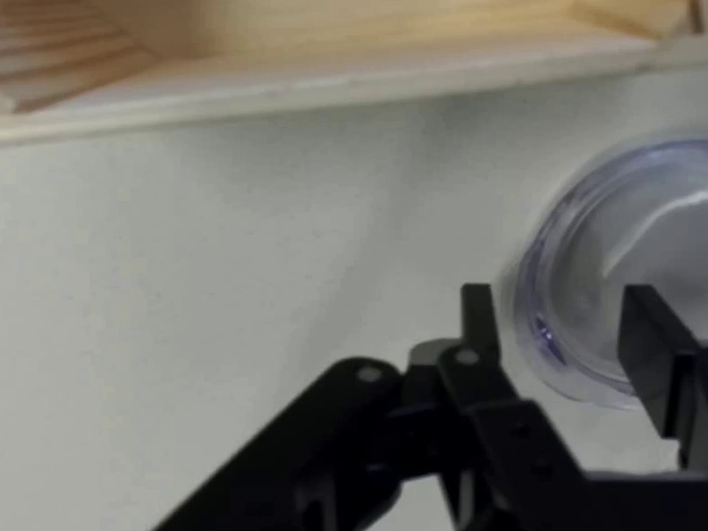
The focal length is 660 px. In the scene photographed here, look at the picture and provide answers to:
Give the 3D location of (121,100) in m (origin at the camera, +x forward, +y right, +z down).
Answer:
(0.107, -0.036, -0.026)

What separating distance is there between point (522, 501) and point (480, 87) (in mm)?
60

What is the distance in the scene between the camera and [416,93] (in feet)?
0.330

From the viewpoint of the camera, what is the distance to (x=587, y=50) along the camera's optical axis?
9.8 centimetres

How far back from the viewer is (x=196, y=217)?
17.9 cm

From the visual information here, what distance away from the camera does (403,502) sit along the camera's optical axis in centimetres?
21.7

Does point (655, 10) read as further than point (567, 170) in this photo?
No

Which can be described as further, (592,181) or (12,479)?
(12,479)

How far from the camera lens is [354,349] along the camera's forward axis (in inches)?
7.61

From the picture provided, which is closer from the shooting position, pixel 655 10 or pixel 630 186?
pixel 655 10

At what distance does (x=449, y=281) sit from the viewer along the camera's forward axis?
0.183 metres

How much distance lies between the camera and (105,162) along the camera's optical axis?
174 millimetres

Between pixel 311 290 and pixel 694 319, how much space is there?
11.2cm

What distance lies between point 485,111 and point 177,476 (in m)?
0.148

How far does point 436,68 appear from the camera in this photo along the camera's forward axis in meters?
0.099

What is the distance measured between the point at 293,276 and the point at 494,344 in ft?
0.232

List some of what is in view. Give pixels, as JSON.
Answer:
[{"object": "clear round lid", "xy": [668, 233]}]

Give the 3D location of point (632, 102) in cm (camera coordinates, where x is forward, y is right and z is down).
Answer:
(15.9, 7.0, -4.1)
